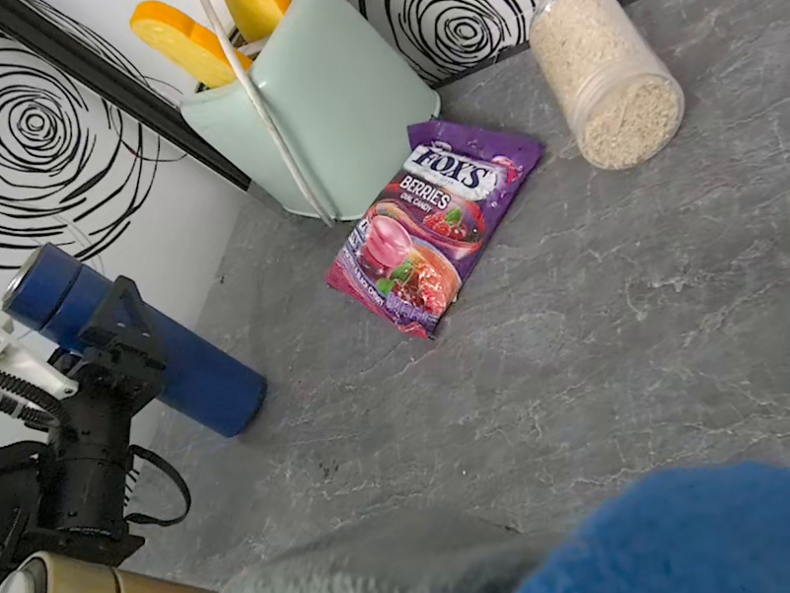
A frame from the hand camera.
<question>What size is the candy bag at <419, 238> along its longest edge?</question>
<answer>about 6.3 in</answer>
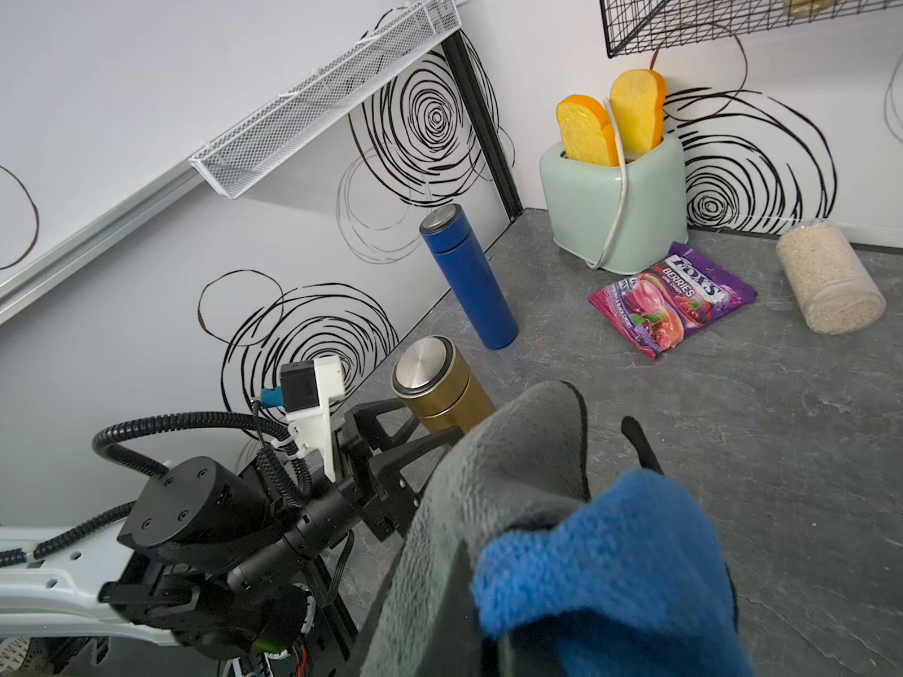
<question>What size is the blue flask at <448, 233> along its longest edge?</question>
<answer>about 8.8 in</answer>
